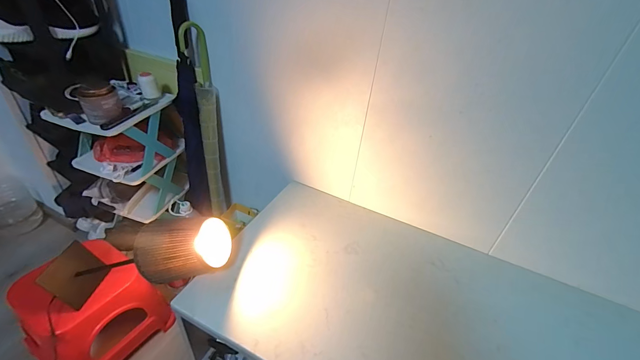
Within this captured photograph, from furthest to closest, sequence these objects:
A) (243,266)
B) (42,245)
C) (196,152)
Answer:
(42,245) → (196,152) → (243,266)

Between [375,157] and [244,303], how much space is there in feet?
1.559

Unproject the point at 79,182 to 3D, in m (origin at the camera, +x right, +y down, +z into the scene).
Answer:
(-0.854, 0.009, 1.073)

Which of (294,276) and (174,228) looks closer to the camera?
(174,228)

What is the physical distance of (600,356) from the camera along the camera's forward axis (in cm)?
59.4

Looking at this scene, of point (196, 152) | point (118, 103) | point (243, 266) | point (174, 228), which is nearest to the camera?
point (174, 228)

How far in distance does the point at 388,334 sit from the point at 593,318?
46.2 centimetres

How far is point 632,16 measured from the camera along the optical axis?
18.16 inches

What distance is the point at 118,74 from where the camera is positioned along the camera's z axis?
99.3 cm

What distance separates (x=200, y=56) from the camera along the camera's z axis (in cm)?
86.9

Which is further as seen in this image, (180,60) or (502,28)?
(180,60)

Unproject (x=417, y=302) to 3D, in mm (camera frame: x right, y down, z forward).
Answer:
(210, 264, 650)

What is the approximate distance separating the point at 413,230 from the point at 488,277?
0.209 meters

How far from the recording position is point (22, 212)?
1.138 metres

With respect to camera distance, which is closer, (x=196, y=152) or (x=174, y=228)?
(x=174, y=228)

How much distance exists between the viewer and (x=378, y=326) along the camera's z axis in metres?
0.609

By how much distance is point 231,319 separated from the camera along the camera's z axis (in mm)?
588

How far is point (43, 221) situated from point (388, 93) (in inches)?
54.50

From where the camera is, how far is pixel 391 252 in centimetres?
76.4

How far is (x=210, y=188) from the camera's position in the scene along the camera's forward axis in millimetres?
1026

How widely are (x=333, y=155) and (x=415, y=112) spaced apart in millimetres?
255

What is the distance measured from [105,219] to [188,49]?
666mm

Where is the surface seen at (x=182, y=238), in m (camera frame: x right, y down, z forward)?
(-0.277, 0.117, 0.606)
